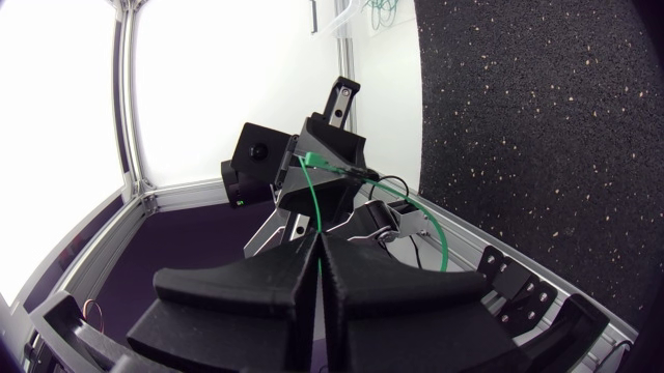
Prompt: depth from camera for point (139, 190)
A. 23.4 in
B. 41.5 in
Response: A. 23.4 in

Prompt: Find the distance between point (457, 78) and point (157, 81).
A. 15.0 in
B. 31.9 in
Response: B. 31.9 in

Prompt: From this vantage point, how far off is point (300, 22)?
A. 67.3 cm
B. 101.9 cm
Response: A. 67.3 cm

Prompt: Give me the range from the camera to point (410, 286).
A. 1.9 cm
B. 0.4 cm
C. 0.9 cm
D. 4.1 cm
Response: D. 4.1 cm

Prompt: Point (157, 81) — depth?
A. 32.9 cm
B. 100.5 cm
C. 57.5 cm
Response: C. 57.5 cm

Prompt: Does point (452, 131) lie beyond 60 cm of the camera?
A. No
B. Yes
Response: A. No

